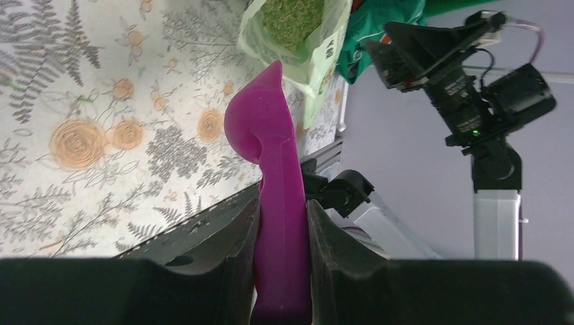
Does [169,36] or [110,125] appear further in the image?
[169,36]

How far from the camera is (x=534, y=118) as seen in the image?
0.380 m

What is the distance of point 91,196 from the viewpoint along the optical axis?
0.791 ft

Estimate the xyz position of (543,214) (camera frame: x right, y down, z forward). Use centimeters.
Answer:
(60.4, 11.7, 68.0)

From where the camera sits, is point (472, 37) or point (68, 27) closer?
point (68, 27)

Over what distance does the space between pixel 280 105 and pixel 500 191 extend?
38.6 centimetres

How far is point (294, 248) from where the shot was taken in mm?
117

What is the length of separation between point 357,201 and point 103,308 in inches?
20.07

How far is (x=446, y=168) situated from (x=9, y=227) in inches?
32.63

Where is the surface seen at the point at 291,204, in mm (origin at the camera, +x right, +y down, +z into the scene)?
(1, 18, 134)

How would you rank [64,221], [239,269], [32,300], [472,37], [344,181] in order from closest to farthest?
[32,300] < [239,269] < [64,221] < [472,37] < [344,181]

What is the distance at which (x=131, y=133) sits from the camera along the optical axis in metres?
0.261

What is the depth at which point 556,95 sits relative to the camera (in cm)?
61.2

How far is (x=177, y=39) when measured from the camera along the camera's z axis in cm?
28.0

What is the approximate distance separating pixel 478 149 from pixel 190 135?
392 millimetres

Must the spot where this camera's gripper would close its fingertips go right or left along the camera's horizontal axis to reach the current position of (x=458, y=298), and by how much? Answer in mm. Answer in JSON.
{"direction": "right", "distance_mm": 21}

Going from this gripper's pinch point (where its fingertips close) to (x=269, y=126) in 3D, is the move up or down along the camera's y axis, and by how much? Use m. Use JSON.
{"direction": "up", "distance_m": 0.043}

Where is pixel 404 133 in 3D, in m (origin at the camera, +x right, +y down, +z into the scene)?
(0.316, -0.087, 0.789)

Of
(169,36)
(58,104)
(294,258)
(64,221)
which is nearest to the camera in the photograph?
(294,258)

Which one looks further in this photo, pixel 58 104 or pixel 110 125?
pixel 110 125

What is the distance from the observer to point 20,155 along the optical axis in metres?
0.193

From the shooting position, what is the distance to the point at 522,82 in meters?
0.375

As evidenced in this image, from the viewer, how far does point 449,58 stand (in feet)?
1.216

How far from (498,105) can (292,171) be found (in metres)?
0.383

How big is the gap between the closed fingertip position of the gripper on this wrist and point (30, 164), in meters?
0.184

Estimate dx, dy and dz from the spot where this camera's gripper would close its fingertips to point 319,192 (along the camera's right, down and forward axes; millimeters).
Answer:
(62, 32, 402)

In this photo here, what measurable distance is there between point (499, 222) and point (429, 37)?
28.2cm
